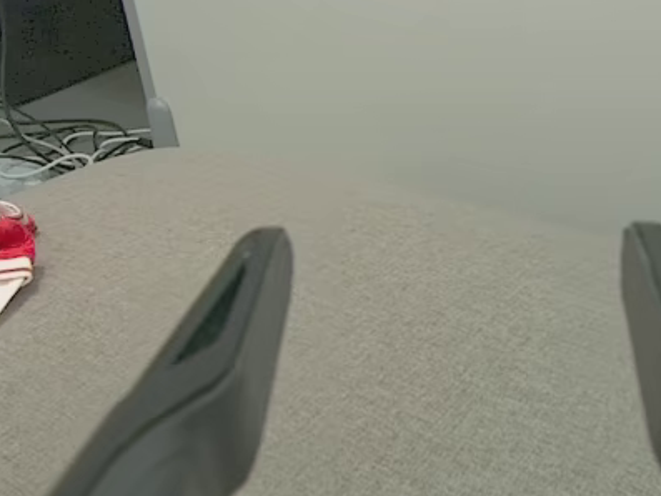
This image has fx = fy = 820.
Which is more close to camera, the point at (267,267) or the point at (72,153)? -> The point at (267,267)
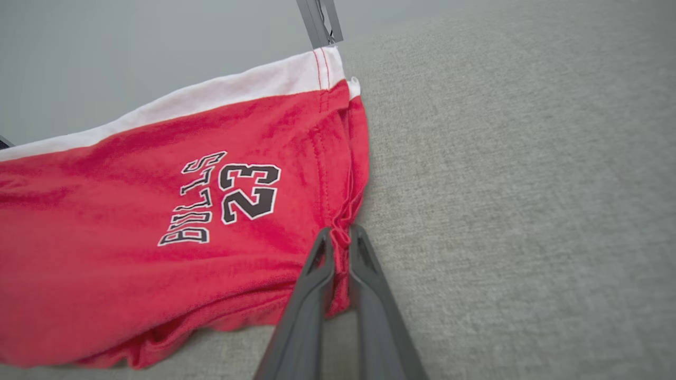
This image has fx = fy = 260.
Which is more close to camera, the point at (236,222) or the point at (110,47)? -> The point at (236,222)
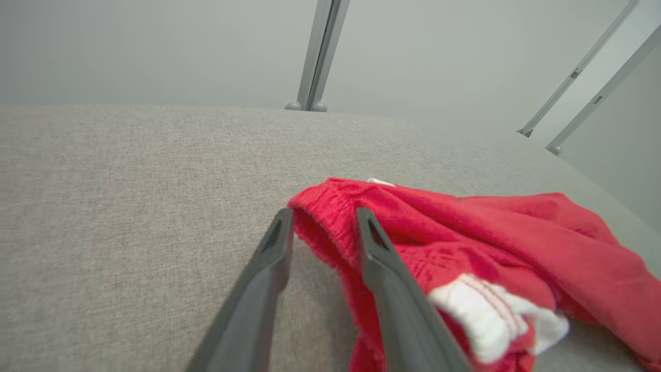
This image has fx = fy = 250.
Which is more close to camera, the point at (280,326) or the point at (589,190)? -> The point at (280,326)
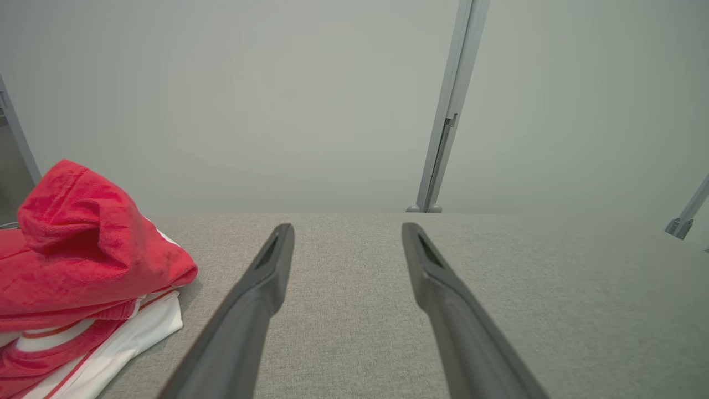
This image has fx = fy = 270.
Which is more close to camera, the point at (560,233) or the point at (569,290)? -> The point at (569,290)
